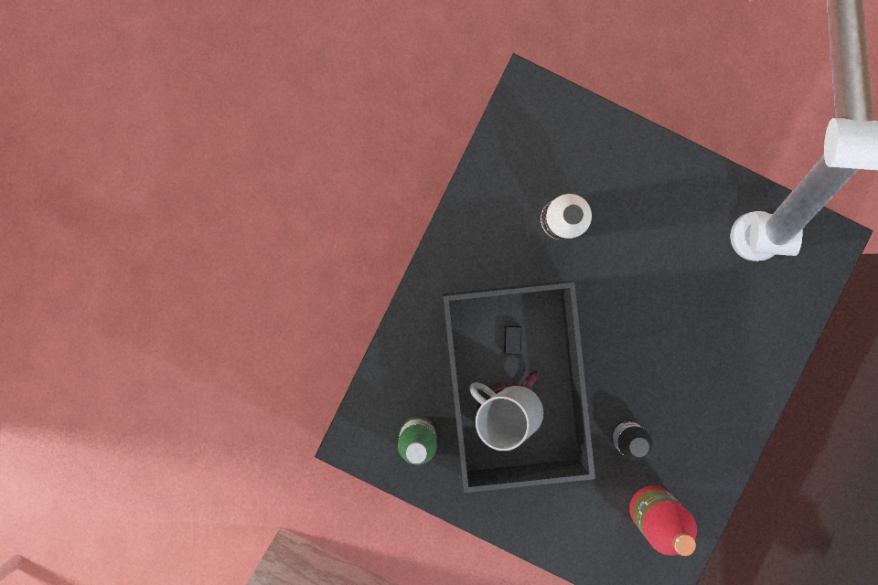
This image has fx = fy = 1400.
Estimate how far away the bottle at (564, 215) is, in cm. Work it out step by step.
Actual span ≈ 6.5 cm
Edge pixels: (556, 197), (575, 236)
Span in the image = sqrt((575 - 556)^2 + (236 - 197)^2) = 43 px
Depth = focal length * actual span / span in the image = 1400 * 6.5 / 43 = 211.6 cm
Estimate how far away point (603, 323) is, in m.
2.29
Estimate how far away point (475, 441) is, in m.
2.29
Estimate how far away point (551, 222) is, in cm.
213.8
